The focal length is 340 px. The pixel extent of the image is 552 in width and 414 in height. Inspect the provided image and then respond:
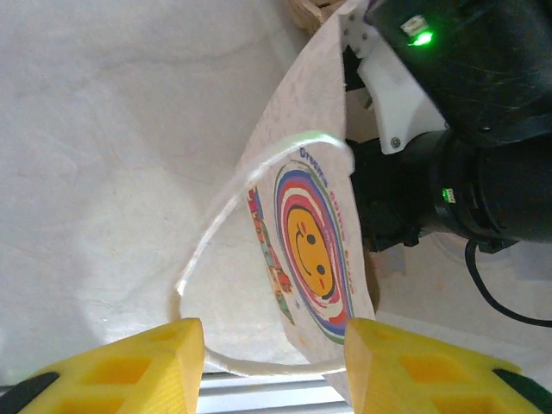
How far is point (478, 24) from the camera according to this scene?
0.092 metres

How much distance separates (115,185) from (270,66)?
0.229 m

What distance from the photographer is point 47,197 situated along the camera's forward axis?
34.7 centimetres

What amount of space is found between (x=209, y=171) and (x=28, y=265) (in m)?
0.209

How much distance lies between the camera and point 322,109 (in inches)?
6.34

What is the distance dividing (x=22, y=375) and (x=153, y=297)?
146 mm

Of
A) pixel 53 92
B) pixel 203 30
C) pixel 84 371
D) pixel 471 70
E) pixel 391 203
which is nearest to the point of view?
pixel 84 371

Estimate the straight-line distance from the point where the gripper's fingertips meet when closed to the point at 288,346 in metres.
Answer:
0.352

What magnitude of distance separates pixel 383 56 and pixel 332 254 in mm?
111

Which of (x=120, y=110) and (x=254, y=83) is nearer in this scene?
(x=120, y=110)

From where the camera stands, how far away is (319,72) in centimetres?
16.3

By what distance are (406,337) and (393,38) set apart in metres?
0.091

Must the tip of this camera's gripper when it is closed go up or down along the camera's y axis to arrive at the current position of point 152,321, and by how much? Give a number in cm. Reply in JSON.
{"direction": "down", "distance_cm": 9.1}

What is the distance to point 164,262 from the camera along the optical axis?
37.9 cm

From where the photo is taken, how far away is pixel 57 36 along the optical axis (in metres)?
0.350

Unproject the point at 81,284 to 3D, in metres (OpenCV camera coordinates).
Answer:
(-0.201, 0.081, 0.356)

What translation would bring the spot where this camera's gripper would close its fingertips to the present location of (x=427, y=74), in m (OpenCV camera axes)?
(0.051, -0.079, 0.018)

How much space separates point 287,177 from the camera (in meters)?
0.211

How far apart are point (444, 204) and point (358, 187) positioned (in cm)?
4.6

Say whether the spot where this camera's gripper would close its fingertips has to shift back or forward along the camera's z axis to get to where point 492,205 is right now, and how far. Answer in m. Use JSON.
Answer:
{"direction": "forward", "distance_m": 0.047}

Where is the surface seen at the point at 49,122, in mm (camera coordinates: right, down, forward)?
(-230, -89, 348)

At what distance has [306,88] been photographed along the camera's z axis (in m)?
0.176

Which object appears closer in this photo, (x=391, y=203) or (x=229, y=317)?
(x=391, y=203)

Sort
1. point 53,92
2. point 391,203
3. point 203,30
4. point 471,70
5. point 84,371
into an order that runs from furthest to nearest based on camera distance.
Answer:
point 203,30
point 53,92
point 391,203
point 471,70
point 84,371

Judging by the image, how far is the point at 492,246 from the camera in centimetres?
16.8

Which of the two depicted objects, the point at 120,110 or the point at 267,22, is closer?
the point at 120,110

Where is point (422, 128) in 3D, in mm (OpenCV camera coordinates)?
(84, -44, 188)
